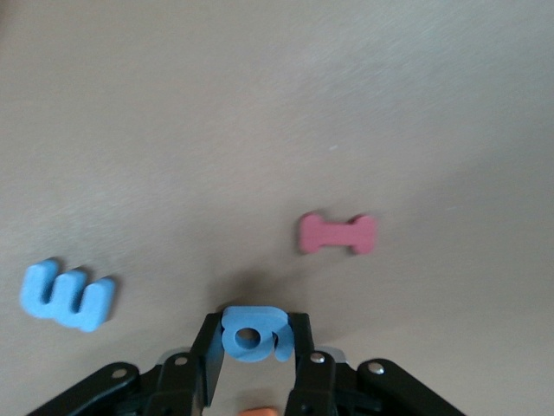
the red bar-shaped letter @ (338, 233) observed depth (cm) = 15
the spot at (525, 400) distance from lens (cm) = 17
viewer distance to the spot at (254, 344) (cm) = 15
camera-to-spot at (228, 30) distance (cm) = 14
